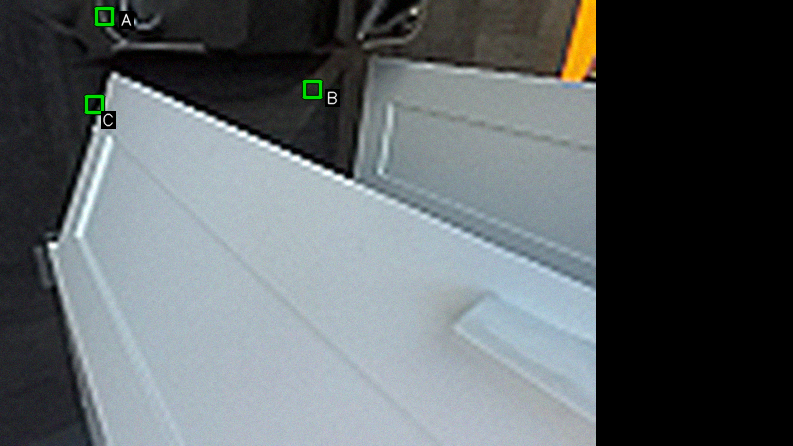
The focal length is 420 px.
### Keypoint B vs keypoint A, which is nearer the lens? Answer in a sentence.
Keypoint A is closest.

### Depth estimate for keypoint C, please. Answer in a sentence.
Keypoint C sits about 87.2 cm away.

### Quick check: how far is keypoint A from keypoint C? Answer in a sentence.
My estimate is 31.9 cm.

